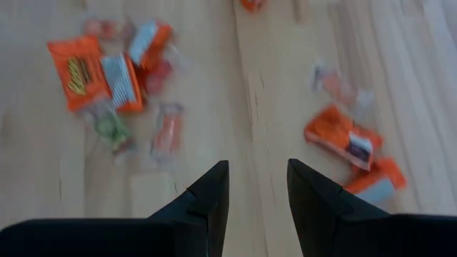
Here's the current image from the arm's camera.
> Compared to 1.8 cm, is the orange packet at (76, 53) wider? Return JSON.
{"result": true}
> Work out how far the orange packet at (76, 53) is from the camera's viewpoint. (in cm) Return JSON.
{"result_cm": 26.1}
